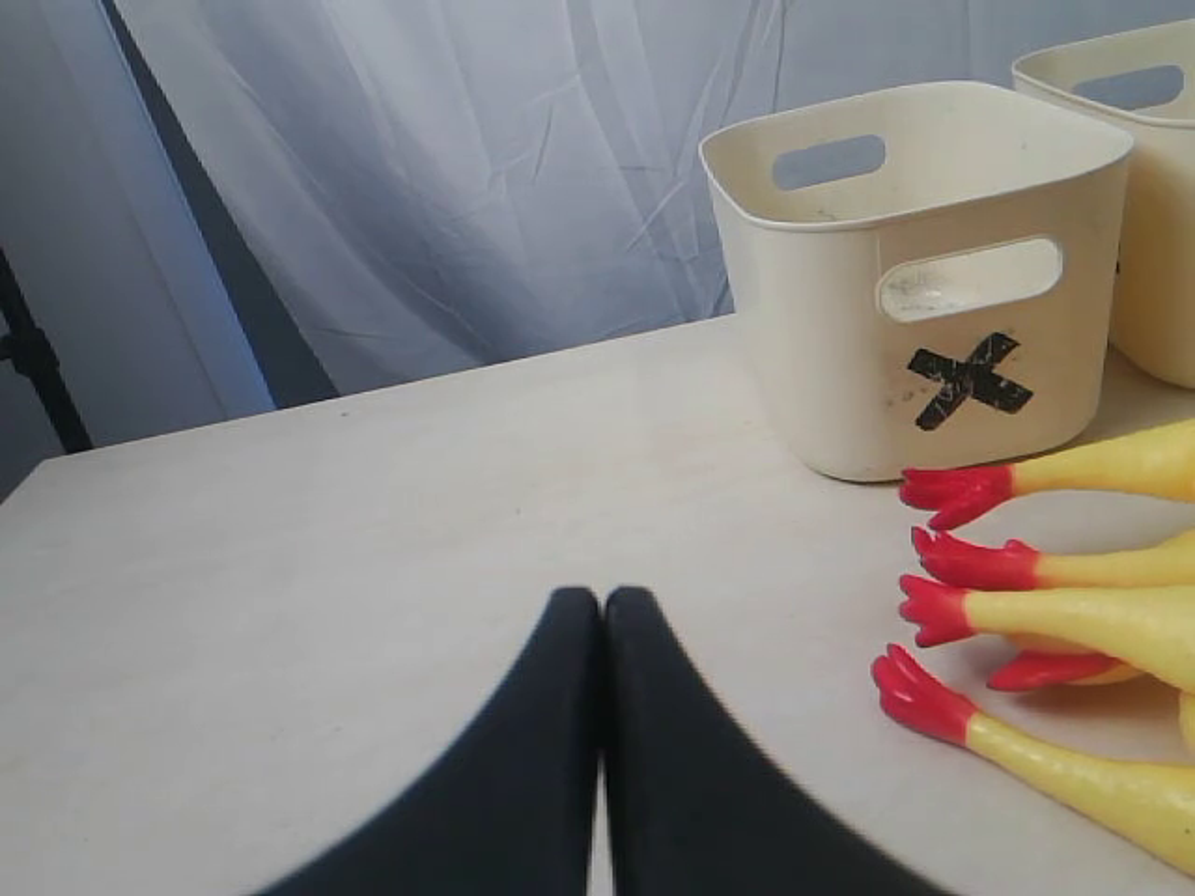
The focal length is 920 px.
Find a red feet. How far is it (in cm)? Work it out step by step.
Location: (915, 699)
Edges: (904, 723), (936, 681)
Apparent span = sqrt((936 - 904)^2 + (723 - 681)^2) = 53 px
Physical span ≈ 2.0 cm
Depth = focal length * physical span / apparent span = 920 * 2.0 / 53 = 34.7 cm
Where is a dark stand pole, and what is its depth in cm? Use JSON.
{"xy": [43, 363], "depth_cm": 77.8}
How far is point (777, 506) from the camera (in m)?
0.473
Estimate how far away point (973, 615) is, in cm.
30.6
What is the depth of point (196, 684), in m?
0.443
